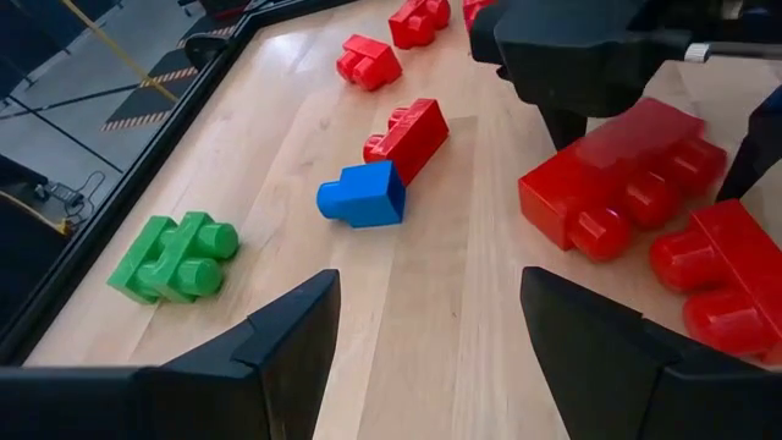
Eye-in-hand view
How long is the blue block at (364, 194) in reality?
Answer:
6.3 cm.
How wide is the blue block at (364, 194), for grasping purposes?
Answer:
4.3 cm.
